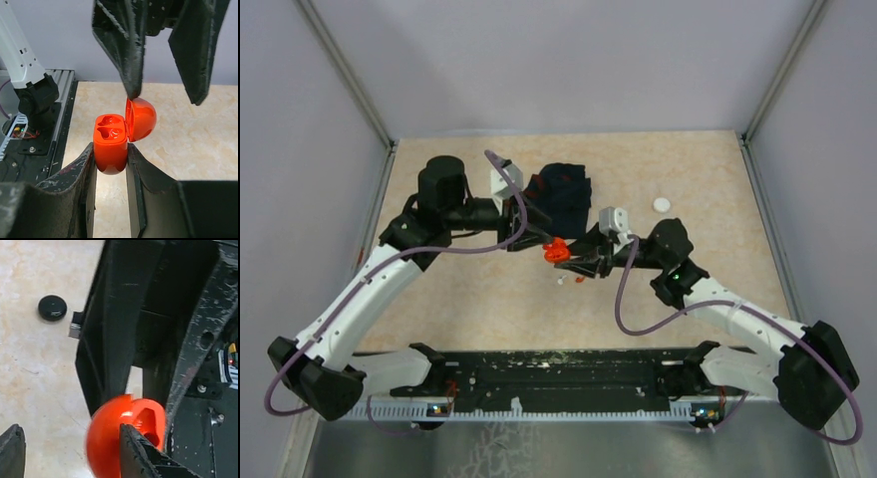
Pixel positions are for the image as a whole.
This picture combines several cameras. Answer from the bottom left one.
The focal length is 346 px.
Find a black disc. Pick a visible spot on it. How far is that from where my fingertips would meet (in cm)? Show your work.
Where the fingertips would meet: at (72, 434), depth ≈ 14.9 cm
Black disc: at (54, 307), depth ≈ 57.1 cm
Ahead = object depth − fingertip depth = 57.1 − 14.9 = 42.2 cm
Right of the fingertips ≈ -2.8 cm
Down from the fingertips ≈ -15.5 cm
Total distance = √(ahead² + right² + down²) = √(42.2² + (-2.8)² + (-15.5)²) = 45.0 cm
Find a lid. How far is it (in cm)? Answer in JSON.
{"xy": [112, 443], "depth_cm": 15.3}
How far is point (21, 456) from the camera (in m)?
0.14
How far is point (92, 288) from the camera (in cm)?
19.9
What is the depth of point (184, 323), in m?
0.18
